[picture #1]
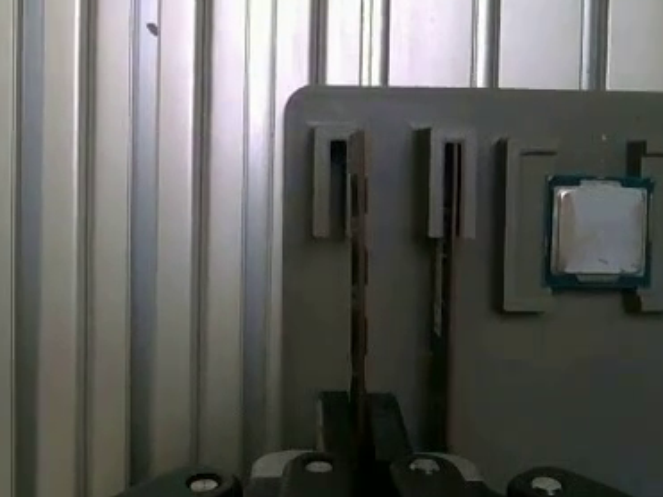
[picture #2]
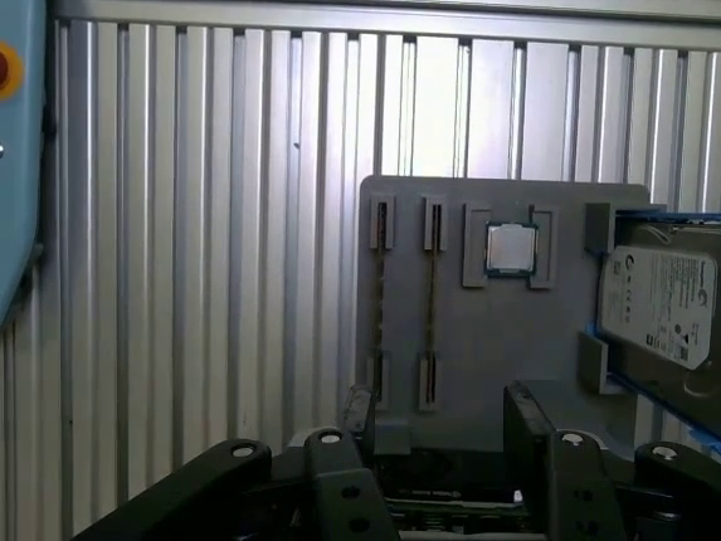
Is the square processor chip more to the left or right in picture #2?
right

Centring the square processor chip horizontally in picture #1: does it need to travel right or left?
left

